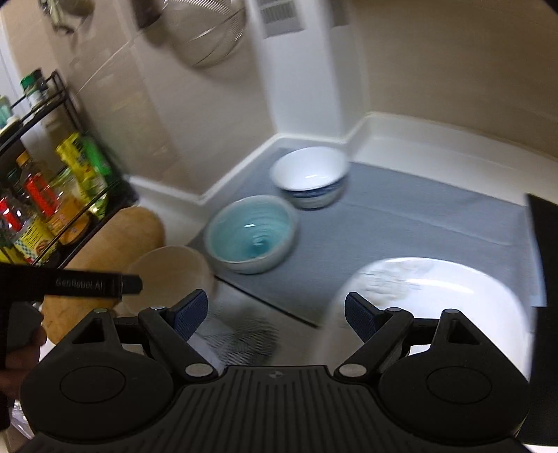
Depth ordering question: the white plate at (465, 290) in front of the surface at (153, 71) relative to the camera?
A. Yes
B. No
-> A.
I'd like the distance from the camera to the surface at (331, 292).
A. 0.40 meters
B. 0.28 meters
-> B.
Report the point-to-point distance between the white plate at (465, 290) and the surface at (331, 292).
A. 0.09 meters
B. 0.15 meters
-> B.
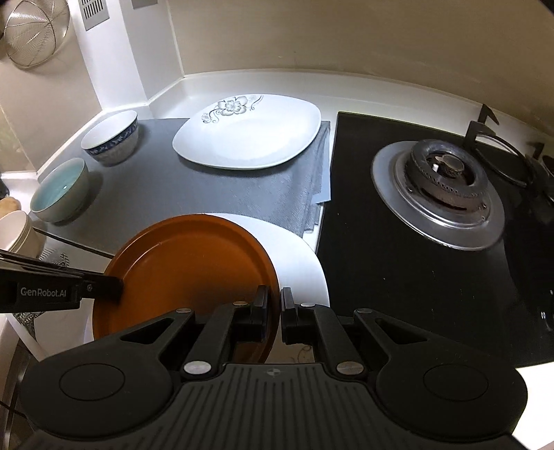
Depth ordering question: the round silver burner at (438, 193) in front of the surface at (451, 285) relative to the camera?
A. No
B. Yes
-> A.
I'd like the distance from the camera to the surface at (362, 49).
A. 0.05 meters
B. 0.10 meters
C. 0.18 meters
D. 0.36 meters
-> D.
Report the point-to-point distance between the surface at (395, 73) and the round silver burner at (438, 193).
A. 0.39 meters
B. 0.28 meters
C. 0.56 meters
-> B.
